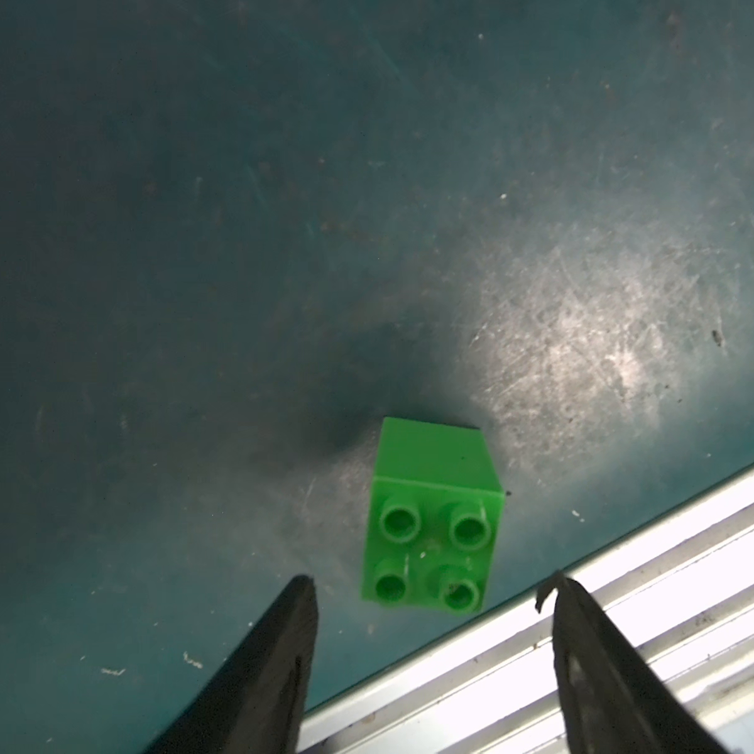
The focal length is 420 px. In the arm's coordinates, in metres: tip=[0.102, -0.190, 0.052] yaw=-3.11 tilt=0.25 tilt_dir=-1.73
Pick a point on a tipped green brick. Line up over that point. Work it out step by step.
Tipped green brick: pixel (433, 516)
Spot straight below the gripper: (433, 603)
Gap right in the picture ≈ 0.001 m
Gap up in the picture ≈ 0.019 m
Picture right, in the arm's axes = (cos(yaw), sin(yaw)) = (cos(-3.11), sin(-3.11)) = (-1.000, -0.032)
Picture up, in the arm's axes = (-sin(yaw), cos(yaw)) = (0.032, -1.000)
Move = gap right × picture right + gap up × picture up = 0.001 × (-1.000, -0.032) + 0.019 × (0.032, -1.000) = (0.000, -0.019) m
Goal = tip + move = (0.102, -0.190) + (0.000, -0.019) = (0.102, -0.209) m
Distance to move = √(0.000² + (-0.019)²) = 0.019 m
Lined up before the move (within 0.02 m)? 0.019 < 0.02, so yes
